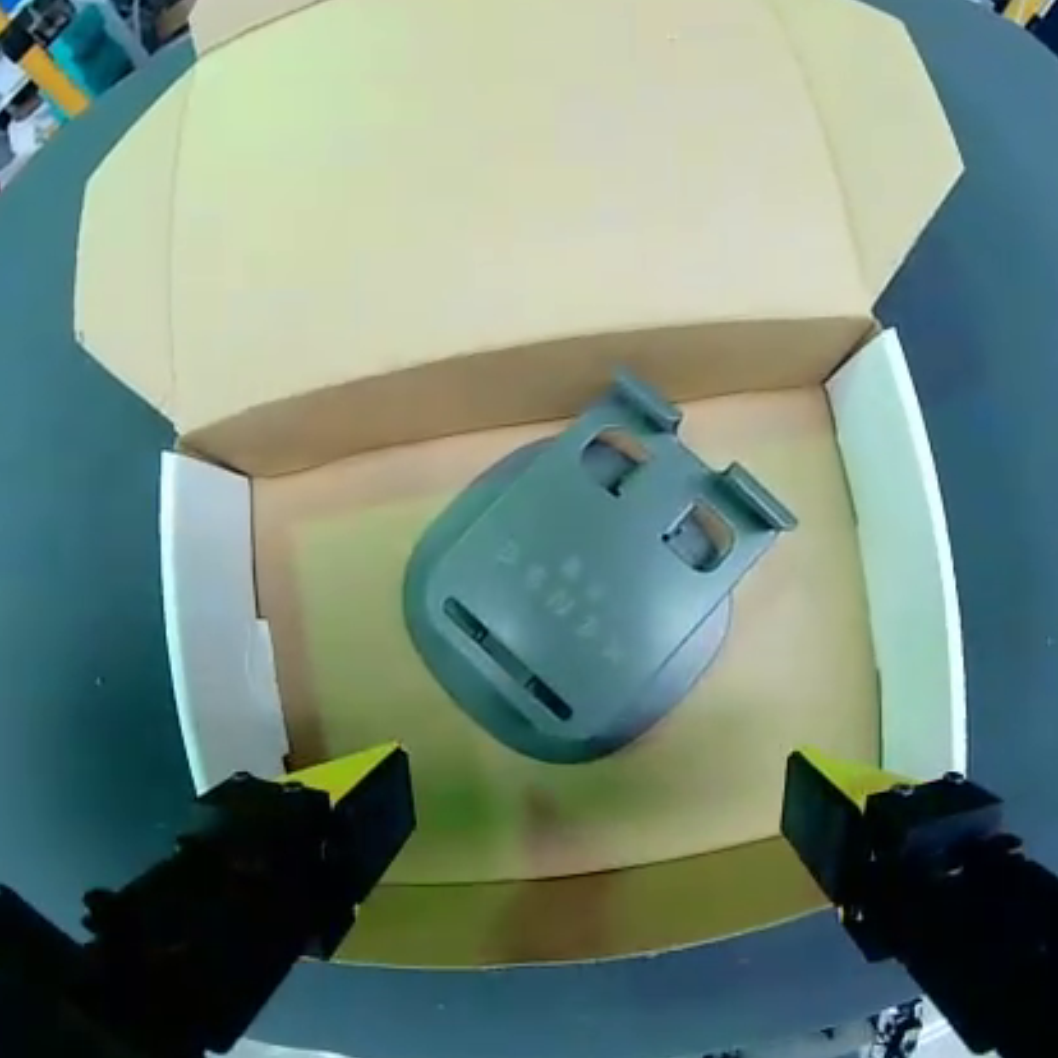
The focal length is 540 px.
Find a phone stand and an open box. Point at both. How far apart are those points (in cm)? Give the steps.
Phone stand: at (576, 604), depth ≈ 12.6 cm
Open box: at (903, 550), depth ≈ 12.3 cm
Offset across the image ≈ 8.4 cm
Depth offset = 12.6 - 12.3 = 0.3 cm
Distance = √(offset across the image² + depth offset²) = √(8.4² + 0.3²) = 8.4 cm
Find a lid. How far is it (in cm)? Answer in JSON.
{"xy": [522, 192], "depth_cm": 9.9}
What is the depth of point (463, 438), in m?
0.147
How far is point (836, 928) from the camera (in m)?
0.141
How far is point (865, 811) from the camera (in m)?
0.070
